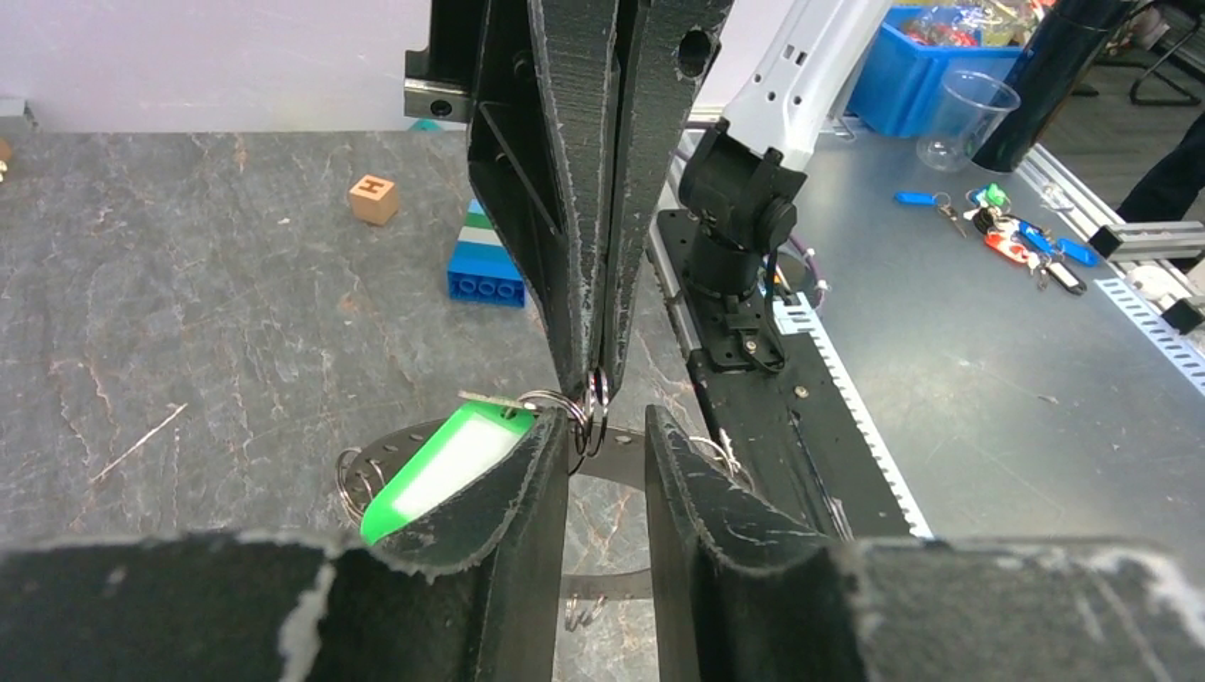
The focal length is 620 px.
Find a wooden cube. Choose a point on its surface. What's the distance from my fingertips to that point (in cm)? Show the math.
Where the fingertips would meet: at (604, 420), depth ≈ 14.9 cm
Wooden cube: at (374, 199), depth ≈ 54.7 cm
Ahead = object depth − fingertip depth = 54.7 − 14.9 = 39.8 cm
Right of the fingertips ≈ -21.0 cm
Down from the fingertips ≈ -14.7 cm
Distance = √(ahead² + right² + down²) = √(39.8² + (-21.0)² + (-14.7)²) = 47.3 cm
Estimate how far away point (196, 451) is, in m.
0.403
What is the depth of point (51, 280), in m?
0.478
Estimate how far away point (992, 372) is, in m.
0.537
